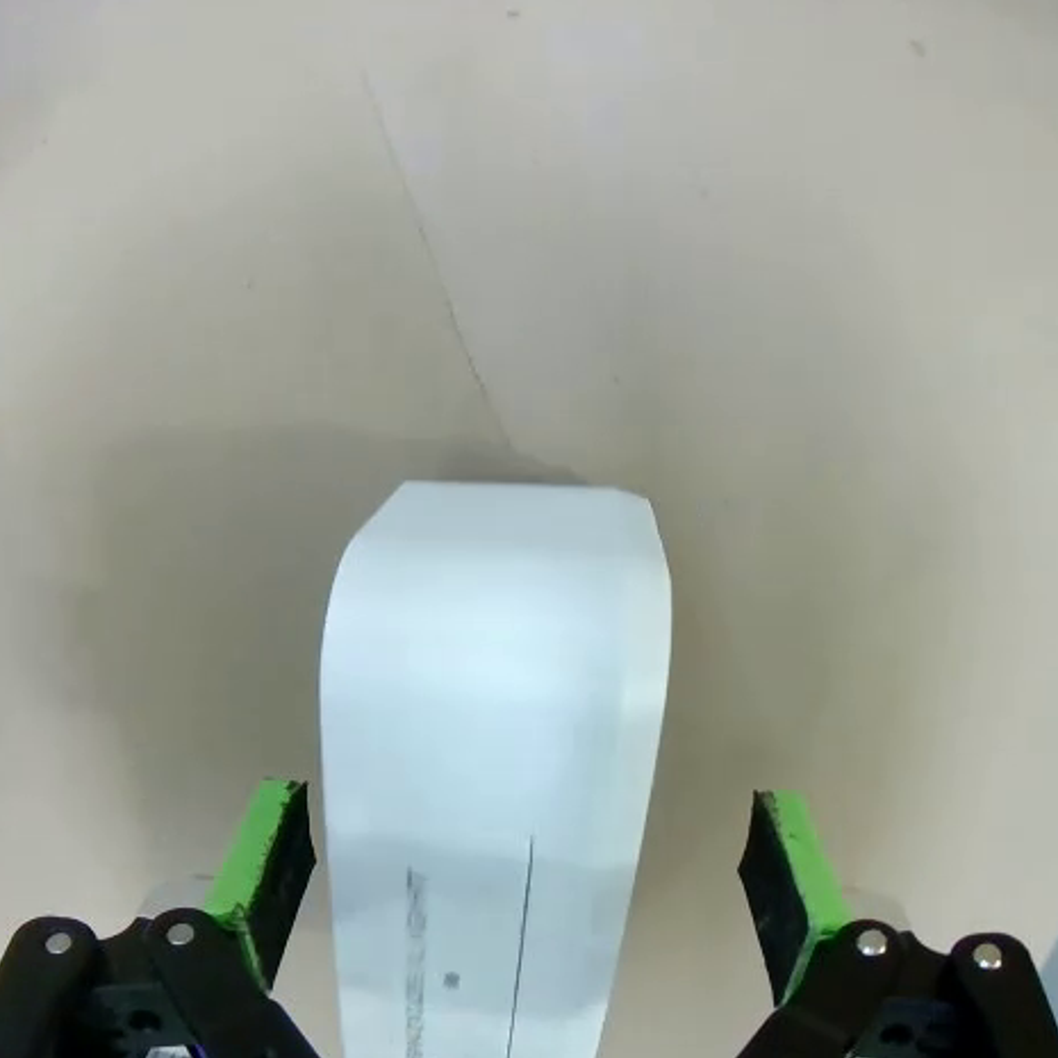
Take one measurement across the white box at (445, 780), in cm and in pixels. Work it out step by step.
Physical span ~ 4.8 cm
Endpoints: (321, 780), (651, 780)
Span in the image = 651 - 321 = 330 px
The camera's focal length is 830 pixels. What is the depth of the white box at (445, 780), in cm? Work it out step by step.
Distance from the camera = focal length * physical span / span in the image = 830 * 4.8 / 330 = 12.1 cm
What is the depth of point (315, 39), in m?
0.15
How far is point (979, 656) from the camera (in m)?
0.18
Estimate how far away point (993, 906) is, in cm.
20.0
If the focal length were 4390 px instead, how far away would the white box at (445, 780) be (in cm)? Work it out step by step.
Distance from the camera = focal length * physical span / span in the image = 4390 * 4.8 / 330 = 63.9 cm
